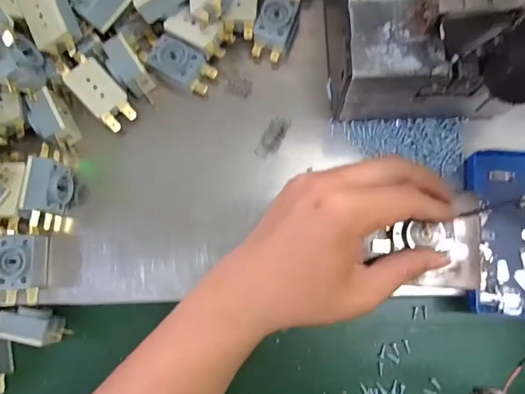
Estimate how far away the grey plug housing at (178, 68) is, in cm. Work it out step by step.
Opposite edges: (155, 42), (215, 78)
Actual size ~ 5.3 cm
Apparent size = sqrt((215 - 155)**2 + (78 - 42)**2) = 70 px
Focal length ~ 400 px
Depth = focal length * actual size / apparent size = 400 * 5.3 / 70 = 30.3 cm
